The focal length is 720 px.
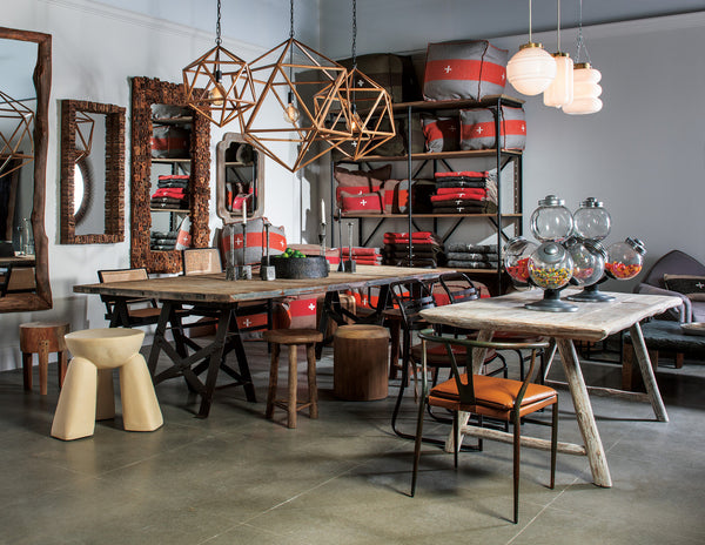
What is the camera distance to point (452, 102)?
22.9 ft

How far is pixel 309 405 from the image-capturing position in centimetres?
414

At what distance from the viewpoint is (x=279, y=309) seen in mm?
6613

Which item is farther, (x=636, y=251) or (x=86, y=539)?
(x=636, y=251)

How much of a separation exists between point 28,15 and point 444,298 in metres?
4.25

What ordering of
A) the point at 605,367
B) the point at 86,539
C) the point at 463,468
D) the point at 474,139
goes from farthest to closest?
the point at 474,139
the point at 605,367
the point at 463,468
the point at 86,539

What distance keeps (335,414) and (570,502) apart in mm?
1663

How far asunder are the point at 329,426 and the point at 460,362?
0.88 m

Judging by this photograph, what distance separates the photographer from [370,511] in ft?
9.19

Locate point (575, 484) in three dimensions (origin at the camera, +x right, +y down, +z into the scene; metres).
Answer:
(0.95, 0.90, 3.09)

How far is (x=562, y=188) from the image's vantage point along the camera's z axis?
7090 mm

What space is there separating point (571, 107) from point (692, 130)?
2.67 m

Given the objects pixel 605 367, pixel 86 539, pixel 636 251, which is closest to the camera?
pixel 86 539

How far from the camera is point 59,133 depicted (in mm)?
5648

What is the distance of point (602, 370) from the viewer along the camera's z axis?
5477 mm

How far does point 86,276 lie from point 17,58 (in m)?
1.75

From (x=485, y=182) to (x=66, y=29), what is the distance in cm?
392

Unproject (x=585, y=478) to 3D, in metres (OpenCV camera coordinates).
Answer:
(1.02, 0.90, 3.15)

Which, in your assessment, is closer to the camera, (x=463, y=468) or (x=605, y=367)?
(x=463, y=468)

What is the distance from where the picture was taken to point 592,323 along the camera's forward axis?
3037mm

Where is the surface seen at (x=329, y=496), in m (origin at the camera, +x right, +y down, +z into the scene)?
(-0.09, 0.92, 2.96)

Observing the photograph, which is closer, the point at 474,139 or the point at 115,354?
the point at 115,354

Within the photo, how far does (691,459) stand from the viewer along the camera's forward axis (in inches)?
135
